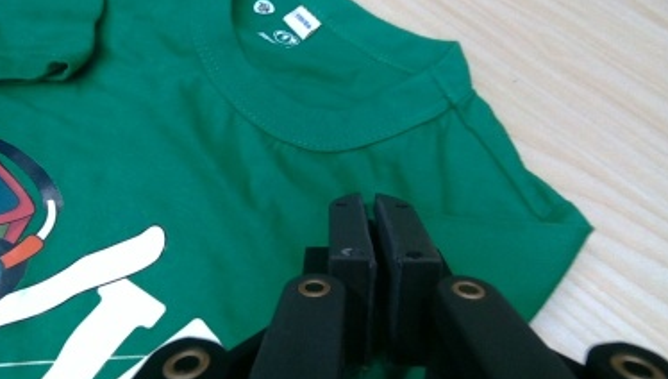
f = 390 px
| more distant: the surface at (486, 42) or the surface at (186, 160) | The surface at (486, 42). |
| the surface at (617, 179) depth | 17.0 centimeters. |
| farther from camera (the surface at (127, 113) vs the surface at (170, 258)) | The surface at (127, 113). |
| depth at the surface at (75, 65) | 15.9 centimeters. |
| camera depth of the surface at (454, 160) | 16.1 centimeters. |
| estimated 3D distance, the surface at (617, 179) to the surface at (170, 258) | 18.7 centimeters. |
